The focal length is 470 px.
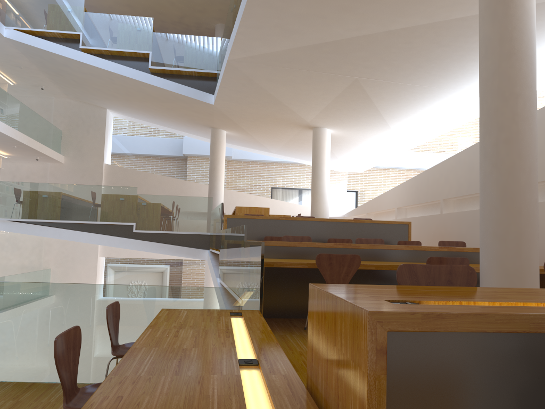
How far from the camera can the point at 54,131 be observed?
44.3 feet

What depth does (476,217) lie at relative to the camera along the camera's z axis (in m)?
7.40

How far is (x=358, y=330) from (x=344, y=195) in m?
14.4

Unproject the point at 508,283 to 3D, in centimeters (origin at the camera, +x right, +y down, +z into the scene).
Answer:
(180, 60, 360)

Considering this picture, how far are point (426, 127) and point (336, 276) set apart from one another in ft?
21.7

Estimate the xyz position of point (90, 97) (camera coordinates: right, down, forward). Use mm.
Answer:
(-5142, -3019, 13354)

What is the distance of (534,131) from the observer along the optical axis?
371 cm

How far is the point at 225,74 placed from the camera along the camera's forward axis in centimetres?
799

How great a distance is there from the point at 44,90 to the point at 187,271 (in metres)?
6.75

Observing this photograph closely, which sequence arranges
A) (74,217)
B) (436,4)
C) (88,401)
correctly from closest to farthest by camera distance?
(88,401) < (436,4) < (74,217)

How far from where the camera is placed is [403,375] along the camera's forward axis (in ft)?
3.83

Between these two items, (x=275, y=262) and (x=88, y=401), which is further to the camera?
(x=275, y=262)

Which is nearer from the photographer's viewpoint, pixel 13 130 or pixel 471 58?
pixel 471 58

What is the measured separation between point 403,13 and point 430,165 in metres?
4.68

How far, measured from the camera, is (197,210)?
10182 millimetres

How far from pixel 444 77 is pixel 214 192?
7.32 metres

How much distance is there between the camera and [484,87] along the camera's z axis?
3876mm

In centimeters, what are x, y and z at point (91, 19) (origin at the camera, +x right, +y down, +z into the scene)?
(-392, -400, 1025)

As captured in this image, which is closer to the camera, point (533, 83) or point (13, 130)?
point (533, 83)

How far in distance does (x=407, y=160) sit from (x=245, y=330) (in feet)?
27.5

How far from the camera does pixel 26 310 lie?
370 centimetres

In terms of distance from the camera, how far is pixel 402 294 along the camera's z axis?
1.58 metres

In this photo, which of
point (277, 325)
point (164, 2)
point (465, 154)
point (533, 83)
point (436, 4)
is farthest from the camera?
point (164, 2)
